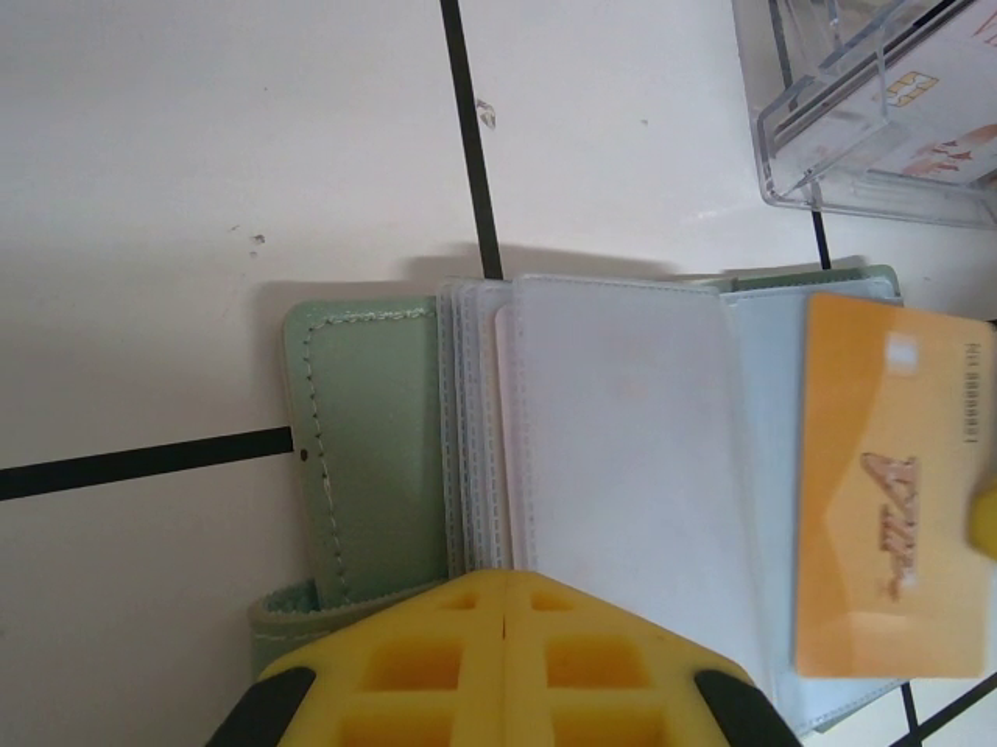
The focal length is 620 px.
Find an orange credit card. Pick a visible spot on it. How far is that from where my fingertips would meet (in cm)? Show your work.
Where the fingertips would meet: pixel (504, 601), depth ≈ 9.4 cm
Orange credit card: pixel (898, 408), depth ≈ 14.2 cm
Ahead = object depth − fingertip depth = 14.2 − 9.4 = 4.8 cm
Right of the fingertips ≈ 9.2 cm
Down from the fingertips ≈ -2.7 cm
Distance = √(ahead² + right² + down²) = √(4.8² + 9.2² + (-2.7)²) = 10.7 cm
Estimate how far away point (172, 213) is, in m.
0.091
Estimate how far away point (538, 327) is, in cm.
10.2
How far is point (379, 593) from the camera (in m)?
0.094
